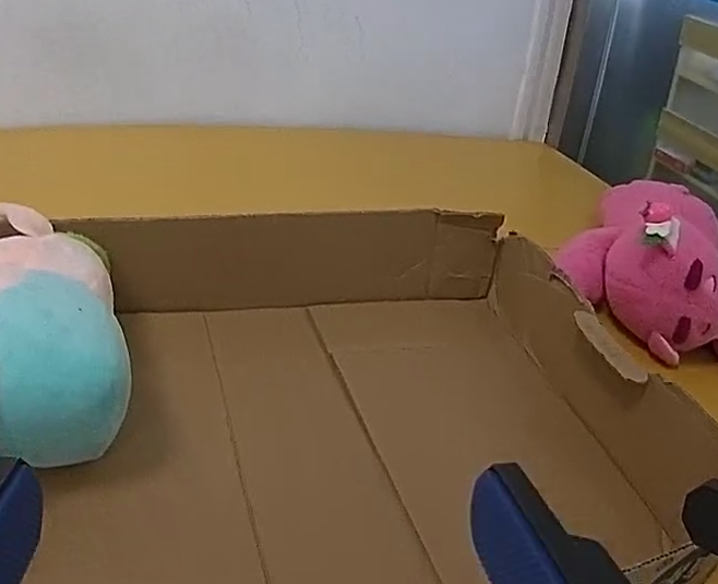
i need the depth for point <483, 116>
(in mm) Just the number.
1075
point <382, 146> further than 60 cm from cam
yes
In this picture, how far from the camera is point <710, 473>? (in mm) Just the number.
352
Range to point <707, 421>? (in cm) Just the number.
36.0
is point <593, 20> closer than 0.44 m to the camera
no
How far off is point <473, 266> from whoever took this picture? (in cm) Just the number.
57.4
